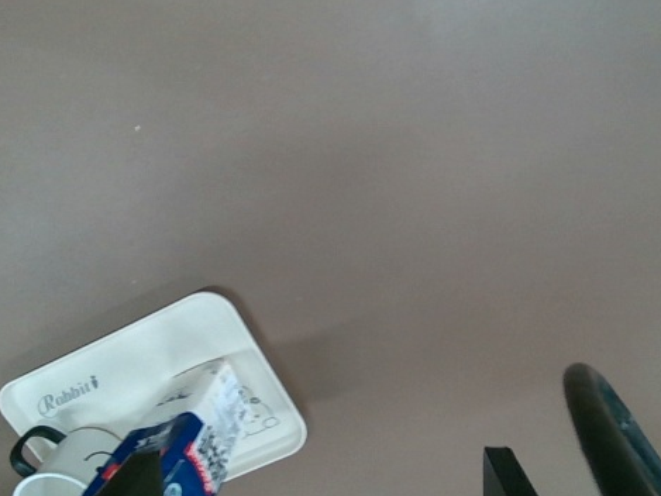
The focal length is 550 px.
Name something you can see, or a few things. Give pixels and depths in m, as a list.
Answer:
- tray [143, 362]: 0.612 m

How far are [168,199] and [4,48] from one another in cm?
20.0

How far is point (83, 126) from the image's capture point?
54.1 cm

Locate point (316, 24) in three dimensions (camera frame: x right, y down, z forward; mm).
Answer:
(-12, -202, 497)

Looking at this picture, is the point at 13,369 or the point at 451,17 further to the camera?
the point at 13,369

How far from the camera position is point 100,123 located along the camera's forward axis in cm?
53.9

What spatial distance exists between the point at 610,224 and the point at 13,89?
597mm

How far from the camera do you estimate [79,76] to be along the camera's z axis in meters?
0.527

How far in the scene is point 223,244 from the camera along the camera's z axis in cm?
56.7

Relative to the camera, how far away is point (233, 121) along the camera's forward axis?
1.736 feet

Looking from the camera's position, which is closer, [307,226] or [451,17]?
[451,17]

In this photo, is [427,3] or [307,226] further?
[307,226]

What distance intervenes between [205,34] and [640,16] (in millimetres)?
393

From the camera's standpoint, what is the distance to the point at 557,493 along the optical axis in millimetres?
633

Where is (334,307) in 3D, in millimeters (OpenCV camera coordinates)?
(5, 64, 580)

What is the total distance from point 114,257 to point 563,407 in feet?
1.696

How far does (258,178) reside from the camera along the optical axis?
544 millimetres

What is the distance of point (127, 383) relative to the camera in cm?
62.1
